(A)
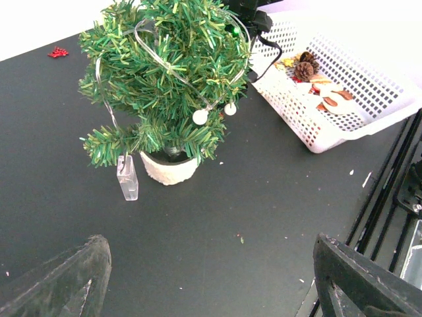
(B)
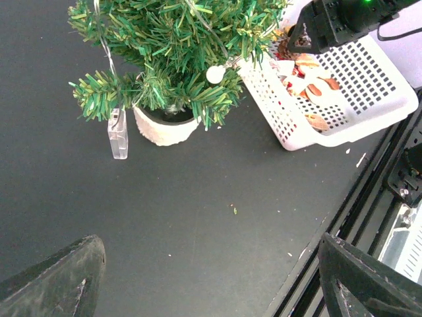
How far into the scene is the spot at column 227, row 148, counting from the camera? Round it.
Roughly 41 centimetres.
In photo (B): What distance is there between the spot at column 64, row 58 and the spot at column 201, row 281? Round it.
Roughly 39 centimetres.
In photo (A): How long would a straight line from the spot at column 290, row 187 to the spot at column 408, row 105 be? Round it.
Roughly 30 centimetres.
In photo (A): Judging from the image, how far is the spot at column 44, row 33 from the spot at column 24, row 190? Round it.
Roughly 39 centimetres.
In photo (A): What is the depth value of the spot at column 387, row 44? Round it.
Roughly 68 centimetres.
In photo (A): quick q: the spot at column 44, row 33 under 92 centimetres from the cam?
Yes.
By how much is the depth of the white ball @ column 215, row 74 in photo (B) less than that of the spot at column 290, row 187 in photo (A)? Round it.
22 centimetres.
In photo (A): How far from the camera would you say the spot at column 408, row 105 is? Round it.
Roughly 50 centimetres.
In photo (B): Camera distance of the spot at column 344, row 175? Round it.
Roughly 46 centimetres.
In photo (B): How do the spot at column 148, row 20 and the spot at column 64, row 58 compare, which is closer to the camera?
The spot at column 148, row 20.
